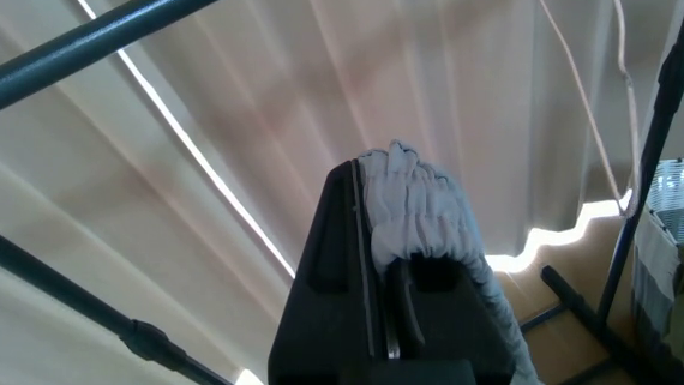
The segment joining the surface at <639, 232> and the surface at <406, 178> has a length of 90 cm.
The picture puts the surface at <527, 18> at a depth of 69 cm.
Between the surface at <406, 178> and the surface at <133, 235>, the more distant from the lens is the surface at <133, 235>.
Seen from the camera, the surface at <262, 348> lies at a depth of 109 cm.
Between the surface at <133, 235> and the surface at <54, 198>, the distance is 15 cm.
